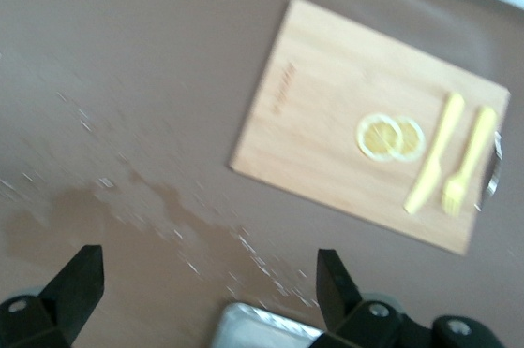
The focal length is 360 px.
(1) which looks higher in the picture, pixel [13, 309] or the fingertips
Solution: the fingertips
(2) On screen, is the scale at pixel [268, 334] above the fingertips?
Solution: no
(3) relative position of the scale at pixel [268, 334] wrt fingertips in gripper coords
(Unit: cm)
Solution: right by 5.0 cm, down by 19.1 cm and forward by 23.1 cm
